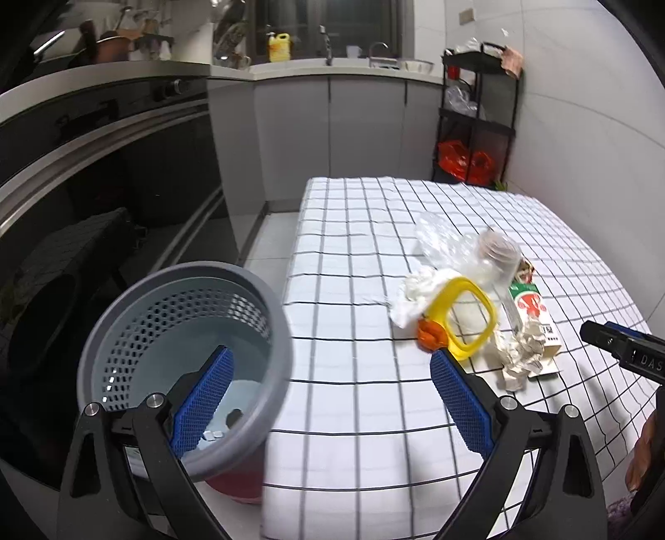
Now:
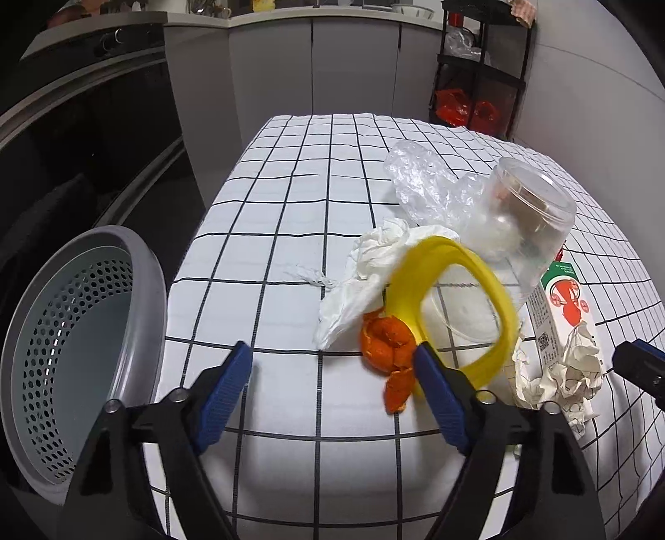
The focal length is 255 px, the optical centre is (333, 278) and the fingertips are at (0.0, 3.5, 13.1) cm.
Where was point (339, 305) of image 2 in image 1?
[402, 315]
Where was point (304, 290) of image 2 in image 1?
[377, 308]
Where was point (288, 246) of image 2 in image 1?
[360, 283]
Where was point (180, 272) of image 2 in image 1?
[289, 298]
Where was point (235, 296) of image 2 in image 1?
[335, 312]
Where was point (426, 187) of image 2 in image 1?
[440, 244]
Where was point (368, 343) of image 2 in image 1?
[422, 333]
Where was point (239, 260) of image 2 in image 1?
[331, 291]
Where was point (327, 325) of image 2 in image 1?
[397, 325]
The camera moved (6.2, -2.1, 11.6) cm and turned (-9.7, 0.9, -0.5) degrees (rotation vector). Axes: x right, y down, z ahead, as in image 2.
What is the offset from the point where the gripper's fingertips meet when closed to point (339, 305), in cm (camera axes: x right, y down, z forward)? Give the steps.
Same point in image 1: (402, 315)
Lens distortion: small
Corrected for the turn = (402, 315) rotated by (9.7, -0.9, 0.5) degrees = (397, 272)
Parallax in x = 397 - 339 = 58 px
Pixels from centre = 397 - 333 = 64 px
Depth = (focal length * move right - pixels from centre * move ahead) / parallax = (255 * 6.2 - 64 * 11.6) / 58 = (1581 - 742.4) / 58 = 838.6 / 58 = 14.5 cm
Right of the camera = (x - centre x) * depth / focal length = (339 - 333) * 14.5 / 255 = 0.3 cm
Down from the camera = (y - centre y) * depth / focal length = (305 - 278) * 14.5 / 255 = 1.5 cm
From the fingertips = (right, down, depth) - fingertips = (0.3, 1.5, 14.5) - (0.0, 3.5, 13.1) = (0.3, -2.0, 1.4) cm
Would the fingertips close on that exact spot? no
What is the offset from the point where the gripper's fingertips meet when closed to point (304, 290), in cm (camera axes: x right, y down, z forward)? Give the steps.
Same point in image 1: (377, 308)
Lens distortion: small
Corrected for the turn = (377, 308) rotated by (9.7, -0.9, 0.5) degrees = (373, 265)
Parallax in x = 373 - 304 = 69 px
Pixels from centre = 373 - 333 = 40 px
Depth = (focal length * move right - pixels from centre * move ahead) / parallax = (255 * 6.2 - 40 * 11.6) / 69 = (1581 - 464) / 69 = 1117 / 69 = 16.2 cm
Right of the camera = (x - centre x) * depth / focal length = (304 - 333) * 16.2 / 255 = -1.8 cm
Down from the camera = (y - centre y) * depth / focal length = (290 - 278) * 16.2 / 255 = 0.8 cm
From the fingertips = (right, down, depth) - fingertips = (-1.8, 0.8, 16.2) - (0.0, 3.5, 13.1) = (-1.8, -2.7, 3.1) cm
Would the fingertips close on that exact spot? no
